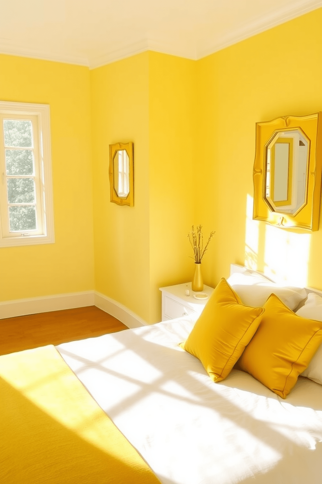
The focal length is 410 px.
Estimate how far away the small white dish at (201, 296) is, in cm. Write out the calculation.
Edge pixels: (193, 295), (208, 295)
True span ≈ 13.1 cm
Span in the image = 208 − 193 = 15 px
Distance = focal length × true span ÷ span in the image = 410 × 13.1 ÷ 15 = 358.1 cm
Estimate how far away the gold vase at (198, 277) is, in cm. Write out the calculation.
Edge pixels: (197, 263), (197, 291)
True span ≈ 24.6 cm
Span in the image = 291 − 263 = 28 px
Distance = focal length × true span ÷ span in the image = 410 × 24.6 ÷ 28 = 360.2 cm
